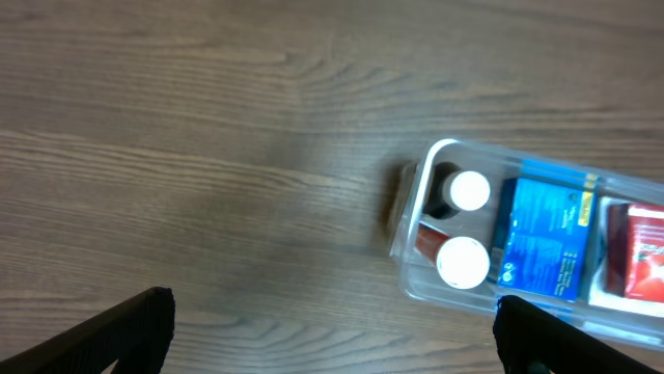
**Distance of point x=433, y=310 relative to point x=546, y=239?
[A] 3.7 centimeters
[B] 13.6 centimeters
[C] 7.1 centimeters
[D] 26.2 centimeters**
B

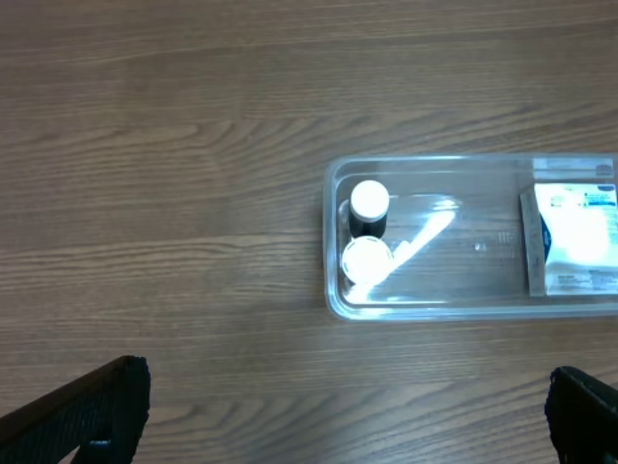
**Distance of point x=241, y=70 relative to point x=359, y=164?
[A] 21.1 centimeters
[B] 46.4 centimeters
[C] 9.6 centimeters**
A

